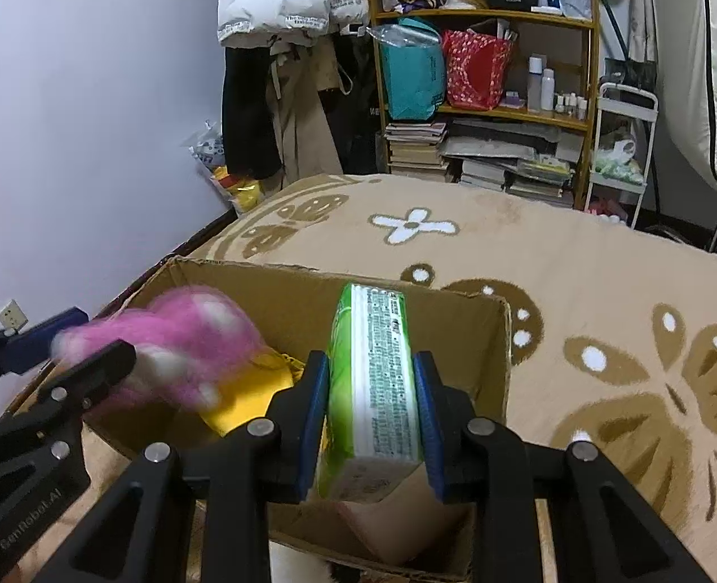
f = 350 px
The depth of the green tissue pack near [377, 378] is 0.106 meters.
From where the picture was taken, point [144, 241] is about 1.056 meters away.
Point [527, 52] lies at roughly 0.859 meters from the camera.
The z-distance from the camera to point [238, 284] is 0.240 meters.
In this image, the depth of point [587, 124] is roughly 0.779 meters.
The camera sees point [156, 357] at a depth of 0.148 meters.
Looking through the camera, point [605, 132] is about 0.825 meters away.
